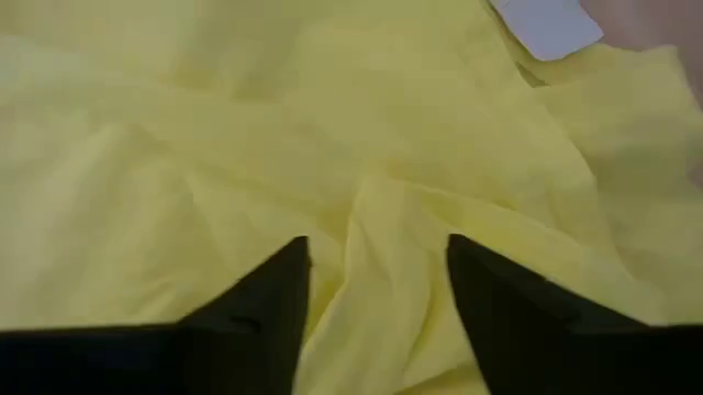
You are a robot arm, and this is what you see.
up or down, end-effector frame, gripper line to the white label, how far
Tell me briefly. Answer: Target offset 7.2 centimetres up.
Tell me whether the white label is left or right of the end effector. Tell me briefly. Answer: Right for the white label.
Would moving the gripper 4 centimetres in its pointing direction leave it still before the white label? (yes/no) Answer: yes
